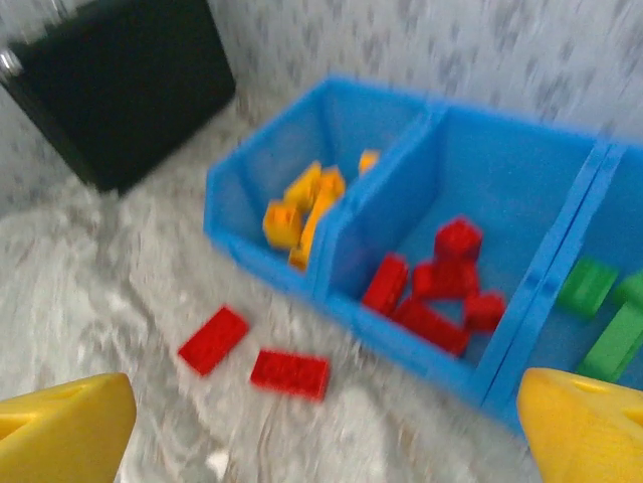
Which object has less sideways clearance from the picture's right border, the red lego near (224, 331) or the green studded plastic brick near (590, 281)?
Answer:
the green studded plastic brick
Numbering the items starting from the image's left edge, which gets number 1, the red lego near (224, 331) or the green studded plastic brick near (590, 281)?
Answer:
the red lego
